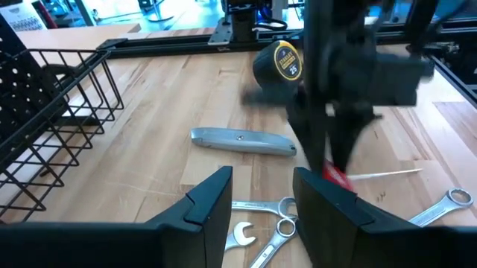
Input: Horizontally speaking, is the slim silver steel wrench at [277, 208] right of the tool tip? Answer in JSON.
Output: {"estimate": true}
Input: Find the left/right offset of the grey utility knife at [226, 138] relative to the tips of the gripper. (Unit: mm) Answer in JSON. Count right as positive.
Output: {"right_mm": -30}
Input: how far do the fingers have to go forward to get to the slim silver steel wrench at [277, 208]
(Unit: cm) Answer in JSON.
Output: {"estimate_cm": 11.8}
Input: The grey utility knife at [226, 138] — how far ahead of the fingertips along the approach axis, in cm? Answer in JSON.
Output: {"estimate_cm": 20.6}
